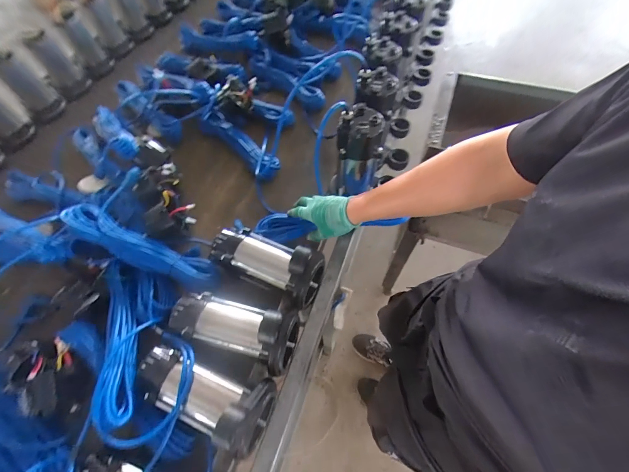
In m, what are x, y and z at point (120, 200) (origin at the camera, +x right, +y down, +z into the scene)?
(-0.481, -0.087, 0.727)

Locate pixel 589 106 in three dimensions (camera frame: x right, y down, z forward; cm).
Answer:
(25.5, -12.1, 27.3)

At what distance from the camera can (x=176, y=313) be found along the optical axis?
551 millimetres

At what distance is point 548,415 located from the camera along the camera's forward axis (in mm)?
196

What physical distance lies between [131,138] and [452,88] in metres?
0.989

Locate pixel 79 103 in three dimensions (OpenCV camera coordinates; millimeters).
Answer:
(-836, -471, 1046)

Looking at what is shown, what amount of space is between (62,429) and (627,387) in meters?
0.750

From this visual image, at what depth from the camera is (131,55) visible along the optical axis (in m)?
1.162

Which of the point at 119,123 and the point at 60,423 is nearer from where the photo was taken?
the point at 60,423

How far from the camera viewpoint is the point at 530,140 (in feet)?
1.074

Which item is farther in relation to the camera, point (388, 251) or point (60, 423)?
point (388, 251)

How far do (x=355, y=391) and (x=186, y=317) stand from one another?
3.210ft

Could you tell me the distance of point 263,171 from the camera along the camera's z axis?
30.40 inches

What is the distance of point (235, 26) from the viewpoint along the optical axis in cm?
110.4

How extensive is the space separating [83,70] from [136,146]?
23.30 inches

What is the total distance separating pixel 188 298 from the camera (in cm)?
56.9

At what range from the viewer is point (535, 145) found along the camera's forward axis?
31.8 cm

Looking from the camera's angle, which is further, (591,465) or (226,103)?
(226,103)

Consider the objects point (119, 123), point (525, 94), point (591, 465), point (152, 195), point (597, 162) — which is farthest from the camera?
point (525, 94)

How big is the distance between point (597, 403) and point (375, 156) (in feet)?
1.662

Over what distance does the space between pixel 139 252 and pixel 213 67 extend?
2.399 ft

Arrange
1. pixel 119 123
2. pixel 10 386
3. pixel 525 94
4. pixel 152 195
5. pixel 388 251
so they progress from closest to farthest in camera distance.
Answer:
1. pixel 10 386
2. pixel 152 195
3. pixel 119 123
4. pixel 525 94
5. pixel 388 251

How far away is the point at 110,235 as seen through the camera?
0.629 metres
